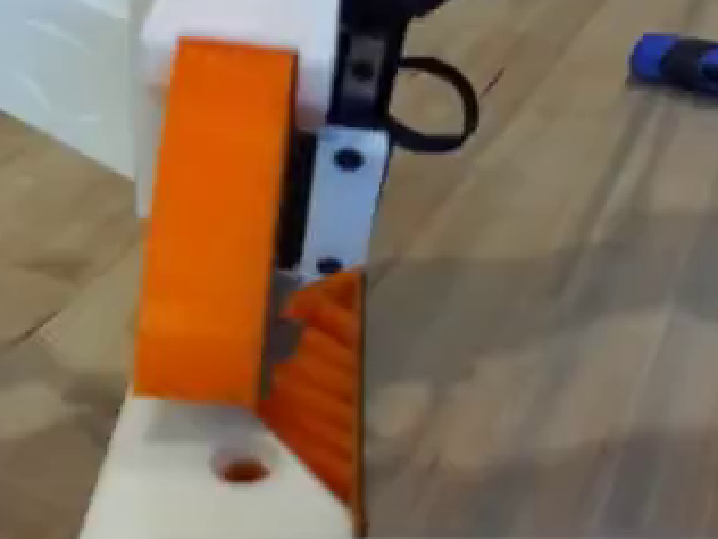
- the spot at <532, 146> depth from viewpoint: 23 in
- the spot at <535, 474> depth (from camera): 14 in
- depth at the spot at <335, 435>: 5 in
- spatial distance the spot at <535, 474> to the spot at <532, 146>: 11 in
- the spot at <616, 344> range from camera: 17 in
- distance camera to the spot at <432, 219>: 20 in
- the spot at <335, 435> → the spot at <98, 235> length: 16 in
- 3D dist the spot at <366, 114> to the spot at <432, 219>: 12 in
